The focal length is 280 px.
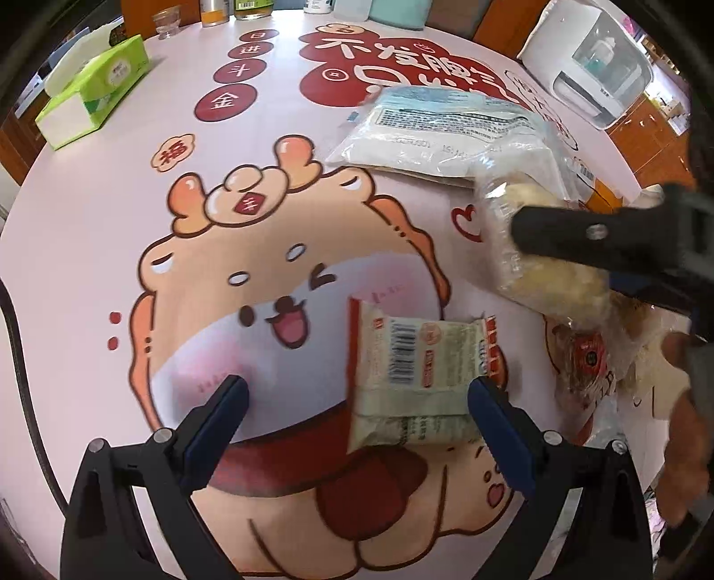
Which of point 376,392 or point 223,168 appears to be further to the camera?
point 223,168

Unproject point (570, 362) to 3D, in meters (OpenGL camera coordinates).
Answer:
(0.136, -0.038, -0.130)

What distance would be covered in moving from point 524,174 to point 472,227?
5.8cm

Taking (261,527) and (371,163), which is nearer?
(261,527)

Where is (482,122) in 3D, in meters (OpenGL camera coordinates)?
(0.078, 0.110, -0.128)

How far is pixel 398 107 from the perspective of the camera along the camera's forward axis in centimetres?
15.0

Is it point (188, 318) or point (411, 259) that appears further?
point (411, 259)

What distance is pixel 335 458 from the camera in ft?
0.387

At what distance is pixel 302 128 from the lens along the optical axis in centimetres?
16.9

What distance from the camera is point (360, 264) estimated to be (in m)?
0.147

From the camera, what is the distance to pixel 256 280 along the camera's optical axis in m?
0.135

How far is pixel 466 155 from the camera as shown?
0.126 m

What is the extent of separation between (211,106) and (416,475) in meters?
0.304

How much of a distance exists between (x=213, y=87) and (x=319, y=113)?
0.121 m

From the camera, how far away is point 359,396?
11.5 centimetres

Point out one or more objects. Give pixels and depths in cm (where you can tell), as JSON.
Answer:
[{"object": "cartoon tablecloth", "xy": [112, 223]}, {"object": "small barcoded packet", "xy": [415, 370], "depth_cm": 11.8}, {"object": "white appliance", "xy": [594, 58]}, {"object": "green tissue box", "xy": [94, 94]}]

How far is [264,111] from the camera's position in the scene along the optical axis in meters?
0.170

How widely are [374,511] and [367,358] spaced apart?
84 millimetres
